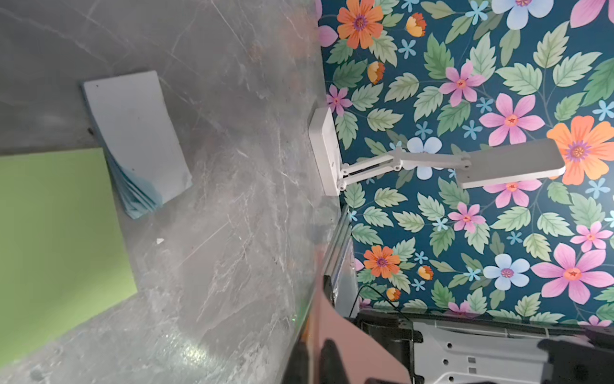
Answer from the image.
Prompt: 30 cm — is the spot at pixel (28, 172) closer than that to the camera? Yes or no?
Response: Yes.

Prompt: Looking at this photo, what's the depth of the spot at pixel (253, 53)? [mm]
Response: Somewhere near 333 mm.

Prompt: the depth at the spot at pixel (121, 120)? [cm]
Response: 18.8 cm.

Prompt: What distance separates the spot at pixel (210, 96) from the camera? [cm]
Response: The depth is 26.6 cm.

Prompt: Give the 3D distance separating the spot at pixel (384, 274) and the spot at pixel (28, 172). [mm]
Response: My estimate is 765 mm.

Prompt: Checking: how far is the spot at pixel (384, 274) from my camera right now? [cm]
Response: 81.2 cm.

